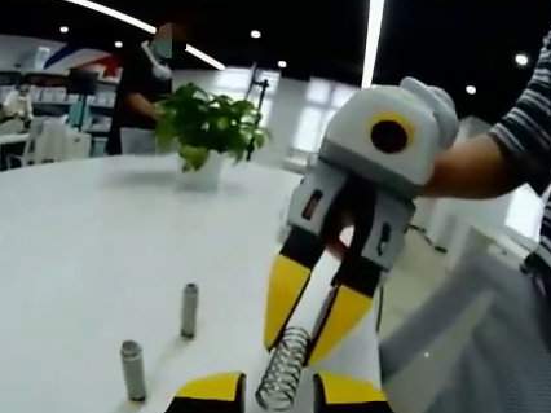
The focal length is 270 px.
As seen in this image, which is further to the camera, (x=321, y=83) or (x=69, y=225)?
(x=321, y=83)

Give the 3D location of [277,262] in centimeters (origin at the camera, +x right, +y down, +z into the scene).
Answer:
(0.1, 3.0, 14.4)

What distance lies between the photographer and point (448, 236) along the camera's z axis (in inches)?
153.97

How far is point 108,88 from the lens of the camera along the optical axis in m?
4.066

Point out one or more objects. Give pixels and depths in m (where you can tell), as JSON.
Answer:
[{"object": "spring", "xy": [283, 373]}, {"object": "potted plant", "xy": [206, 126], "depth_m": 0.795}]

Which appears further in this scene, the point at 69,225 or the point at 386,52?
the point at 386,52

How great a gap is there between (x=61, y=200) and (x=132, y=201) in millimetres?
184

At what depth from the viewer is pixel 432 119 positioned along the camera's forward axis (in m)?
0.142

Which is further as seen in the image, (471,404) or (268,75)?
(268,75)

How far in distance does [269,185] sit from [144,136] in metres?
0.754

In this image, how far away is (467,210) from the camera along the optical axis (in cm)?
354.1

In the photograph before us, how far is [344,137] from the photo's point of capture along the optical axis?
6.59 inches

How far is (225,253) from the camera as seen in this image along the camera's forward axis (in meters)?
0.439

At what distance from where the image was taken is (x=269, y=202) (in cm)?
87.3

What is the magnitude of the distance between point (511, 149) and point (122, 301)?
52.6 cm

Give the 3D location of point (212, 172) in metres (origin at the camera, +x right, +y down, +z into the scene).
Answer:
(-0.192, -0.106, 0.827)

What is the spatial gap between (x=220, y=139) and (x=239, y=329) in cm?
64.1

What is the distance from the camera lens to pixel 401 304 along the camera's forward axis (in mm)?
1994
